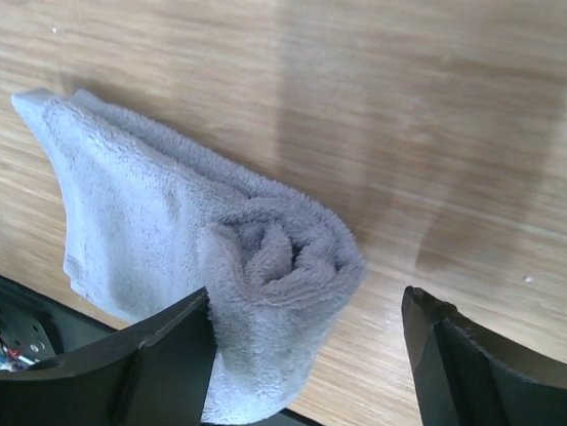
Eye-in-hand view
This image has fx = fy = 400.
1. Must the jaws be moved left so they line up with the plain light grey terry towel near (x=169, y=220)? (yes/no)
Yes
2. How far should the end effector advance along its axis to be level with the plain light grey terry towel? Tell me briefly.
1.2 in ahead.
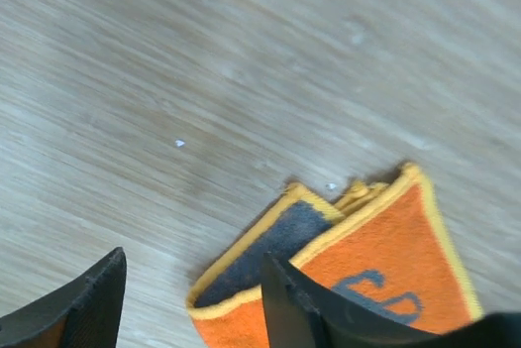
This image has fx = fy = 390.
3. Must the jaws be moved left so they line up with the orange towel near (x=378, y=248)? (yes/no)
No
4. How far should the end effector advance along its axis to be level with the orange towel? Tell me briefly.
1.3 in ahead.
